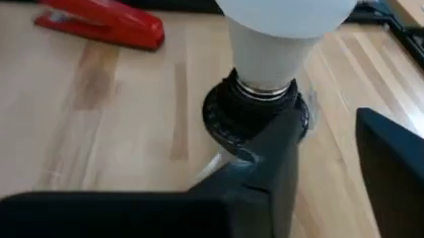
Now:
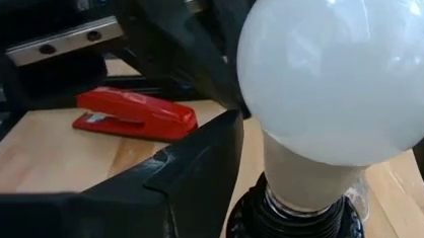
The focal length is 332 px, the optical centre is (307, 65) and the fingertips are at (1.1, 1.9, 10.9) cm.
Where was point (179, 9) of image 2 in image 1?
out of view
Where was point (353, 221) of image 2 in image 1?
[303, 109]
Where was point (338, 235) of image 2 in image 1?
[291, 108]
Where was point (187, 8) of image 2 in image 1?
out of view
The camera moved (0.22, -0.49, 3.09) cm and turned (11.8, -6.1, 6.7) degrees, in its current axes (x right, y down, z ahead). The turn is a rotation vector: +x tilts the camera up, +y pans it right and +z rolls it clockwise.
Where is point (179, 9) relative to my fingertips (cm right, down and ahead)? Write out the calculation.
Match in image 1: out of view, so can't triangulate
Depth ≈ 14.7 cm
Right of the camera = (x − centre x) × depth ÷ focal length = (179 − 307) × 14.7 ÷ 332 = -5.7 cm
Down from the camera = (y − centre y) × depth ÷ focal length = (9 − 65) × 14.7 ÷ 332 = -2.5 cm
Offset = (right, down, depth) − fingertips = (-5.7, -2.5, 14.7) − (1.1, 1.9, 10.9) = (-6.8, -4.4, 3.8) cm
Would the fingertips close on that exact spot? no
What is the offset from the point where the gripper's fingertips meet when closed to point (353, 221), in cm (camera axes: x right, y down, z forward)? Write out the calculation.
Match in image 1: (303, 109)
Lens distortion: small
With the camera's turn undone = (303, 109) rotated by (-11.8, 6.1, -6.7) degrees = (349, 180)
Shift in y = 180 − 221 = -41 px
Pixels from centre = 180 − 65 = 115 px
Depth = (focal length × move down − pixels from centre × move ahead) ÷ shift = (332 × (-0.49) − 115 × 3.09) ÷ (-41) = (-162.68 − 355.35) ÷ (-41) = -518.03 ÷ (-41) = 12.6 cm
Right of the camera = (x − centre x) × depth ÷ focal length = (353 − 307) × 12.6 ÷ 332 = 1.7 cm
Down from the camera = (y − centre y) × depth ÷ focal length = (221 − 65) × 12.6 ÷ 332 = 5.9 cm
Offset = (right, down, depth) − fingertips = (1.7, 5.9, 12.6) − (1.1, 1.9, 10.9) = (0.6, 4.0, 1.7) cm
Would the fingertips close on that exact spot? no
